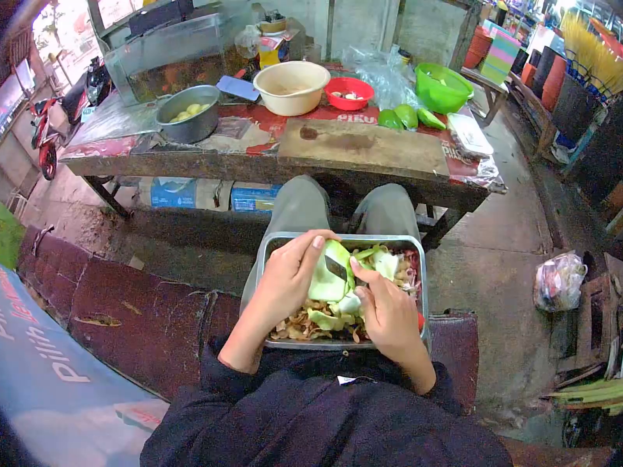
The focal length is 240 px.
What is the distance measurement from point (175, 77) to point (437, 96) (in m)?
1.016

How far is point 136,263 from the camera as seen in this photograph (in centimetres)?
112.2

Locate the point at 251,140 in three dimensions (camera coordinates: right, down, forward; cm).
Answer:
(-15.9, -24.3, 58.7)

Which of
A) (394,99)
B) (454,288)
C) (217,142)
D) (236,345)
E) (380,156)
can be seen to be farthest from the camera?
(454,288)

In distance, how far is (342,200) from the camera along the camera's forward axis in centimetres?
64.8

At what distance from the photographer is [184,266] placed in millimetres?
1096

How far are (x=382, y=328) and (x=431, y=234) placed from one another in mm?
799

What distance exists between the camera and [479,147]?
0.535m

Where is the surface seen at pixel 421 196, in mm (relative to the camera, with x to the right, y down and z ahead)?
(350, -119, 706)

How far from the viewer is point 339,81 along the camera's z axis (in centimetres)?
66.7

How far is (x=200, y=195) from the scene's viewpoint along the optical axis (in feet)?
3.371

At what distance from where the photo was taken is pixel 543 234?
1.168 meters

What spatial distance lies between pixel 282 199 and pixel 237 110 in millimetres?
386

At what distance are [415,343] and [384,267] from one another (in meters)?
0.167

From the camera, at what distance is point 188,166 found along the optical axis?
2.234 ft

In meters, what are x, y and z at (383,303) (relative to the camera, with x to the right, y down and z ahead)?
(0.089, 0.088, 0.282)

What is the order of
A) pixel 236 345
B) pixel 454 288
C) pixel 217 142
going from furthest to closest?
pixel 454 288
pixel 217 142
pixel 236 345

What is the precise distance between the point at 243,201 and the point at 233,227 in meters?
0.132

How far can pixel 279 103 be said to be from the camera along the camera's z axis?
1.976ft

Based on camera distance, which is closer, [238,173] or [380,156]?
[380,156]

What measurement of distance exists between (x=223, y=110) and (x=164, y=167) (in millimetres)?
277

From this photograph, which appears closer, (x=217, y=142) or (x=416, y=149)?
(x=416, y=149)
